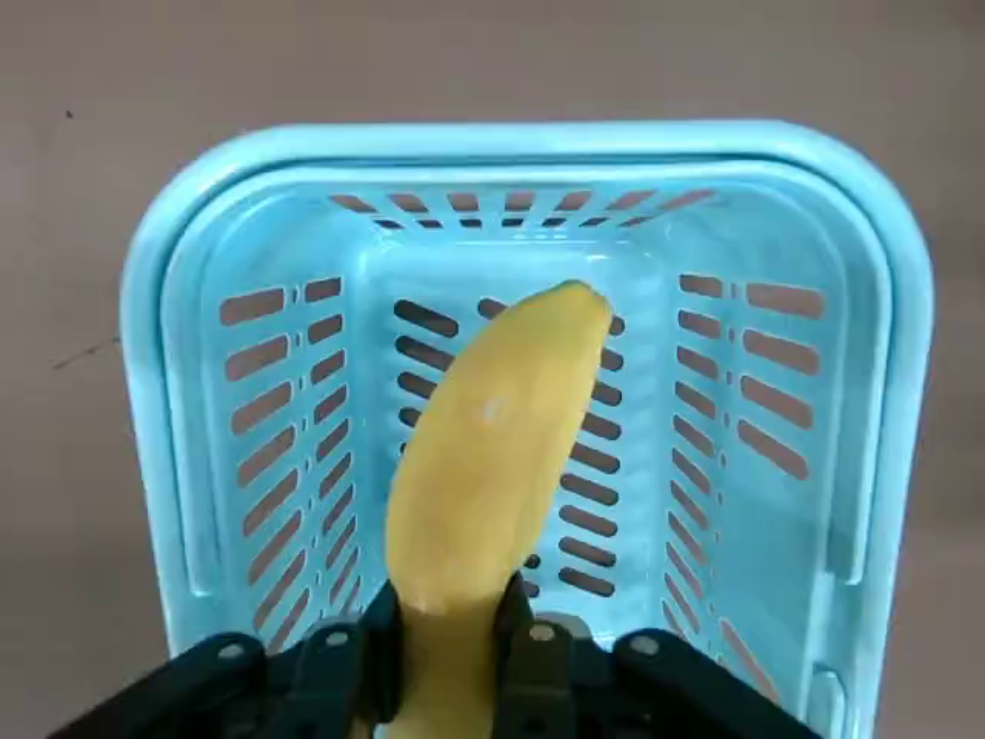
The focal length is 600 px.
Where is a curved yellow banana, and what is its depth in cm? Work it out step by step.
Pixel: (487, 453)
Edge pixels: (395, 483), (541, 527)
Apparent size = √((541 − 395)² + (527 − 483)²) = 152 px
Real size ≈ 3.6 cm
Depth = focal length × real size / apparent size = 600 × 3.6 / 152 = 14.2 cm
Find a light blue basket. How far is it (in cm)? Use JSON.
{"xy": [313, 270], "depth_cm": 23.1}
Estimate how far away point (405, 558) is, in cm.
12.9
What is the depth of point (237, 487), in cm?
17.8
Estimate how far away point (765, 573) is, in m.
0.205
